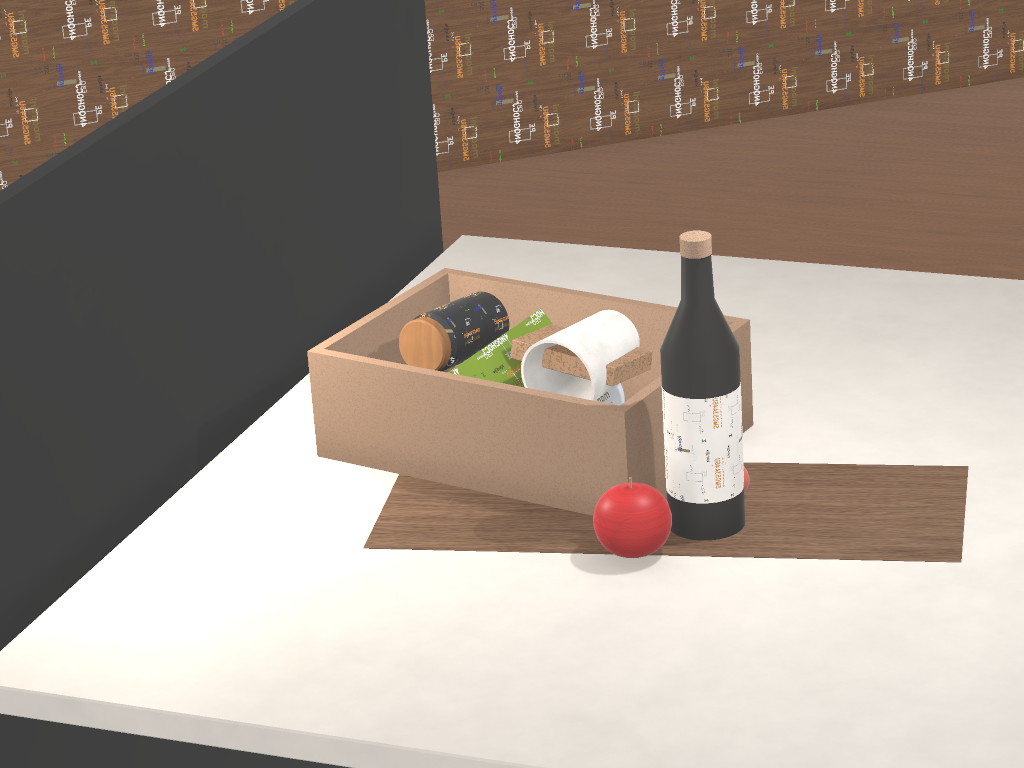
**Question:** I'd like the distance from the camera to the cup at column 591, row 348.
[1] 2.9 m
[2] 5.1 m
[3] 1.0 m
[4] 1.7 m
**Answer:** 1

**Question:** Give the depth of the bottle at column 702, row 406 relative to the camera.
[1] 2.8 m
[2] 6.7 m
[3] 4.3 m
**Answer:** 1

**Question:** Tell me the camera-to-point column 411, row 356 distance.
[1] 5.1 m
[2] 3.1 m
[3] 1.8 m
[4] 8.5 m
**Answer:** 2

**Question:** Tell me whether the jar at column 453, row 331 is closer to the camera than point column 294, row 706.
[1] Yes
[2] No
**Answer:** 2

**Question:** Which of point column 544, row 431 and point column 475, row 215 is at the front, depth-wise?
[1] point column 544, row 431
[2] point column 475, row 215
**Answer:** 1

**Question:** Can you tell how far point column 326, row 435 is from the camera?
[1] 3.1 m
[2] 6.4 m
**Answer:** 1

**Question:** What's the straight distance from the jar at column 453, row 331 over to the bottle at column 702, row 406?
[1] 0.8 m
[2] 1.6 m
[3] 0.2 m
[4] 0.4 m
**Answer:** 4

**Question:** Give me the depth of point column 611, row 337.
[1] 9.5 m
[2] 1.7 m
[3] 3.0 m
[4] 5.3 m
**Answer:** 3

